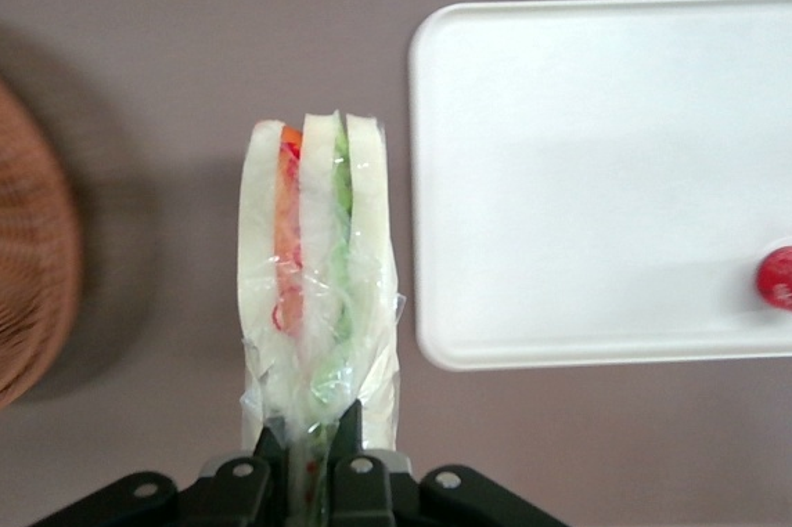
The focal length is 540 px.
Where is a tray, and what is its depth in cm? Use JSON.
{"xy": [596, 166], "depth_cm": 39.1}
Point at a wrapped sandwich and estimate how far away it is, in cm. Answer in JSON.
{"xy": [316, 288], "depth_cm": 15.4}
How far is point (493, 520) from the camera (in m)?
0.097
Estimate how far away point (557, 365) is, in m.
0.431
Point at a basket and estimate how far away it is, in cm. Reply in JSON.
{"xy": [0, 277], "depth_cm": 39.0}
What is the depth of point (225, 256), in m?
0.407
